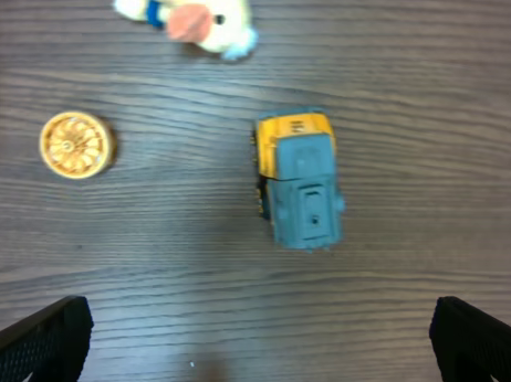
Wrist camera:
- fingertips → the plush duck at (204, 16): 213 millimetres.
